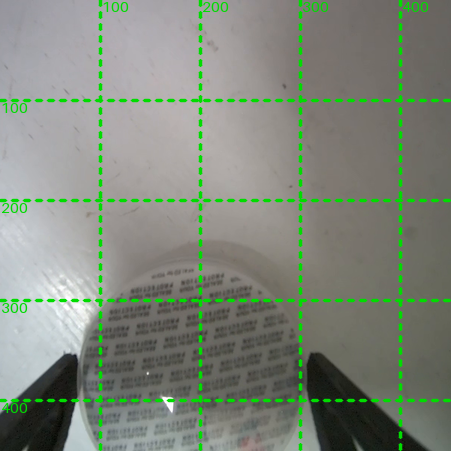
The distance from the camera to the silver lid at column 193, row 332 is 9 cm.
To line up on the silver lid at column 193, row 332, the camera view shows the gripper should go up.
